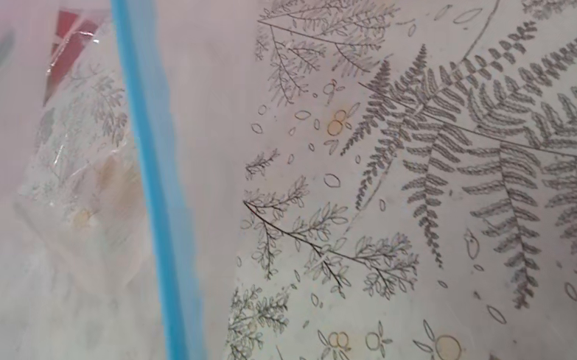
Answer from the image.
The real-world distance between the point at [567, 79] and the point at [292, 13] is approximately 16.7 cm.
The picture puts the point at [344, 188] at a depth of 22.8 cm.
Measured from the camera, the point at [292, 13] sits behind the point at [317, 277] by 8.5 cm.
Measured from the camera, the point at [510, 168] is 18.7 cm away.
By my estimate, the point at [567, 79] is 18.6 cm from the camera.
Seen from the camera, the point at [282, 42] lies at a depth of 29.8 cm.
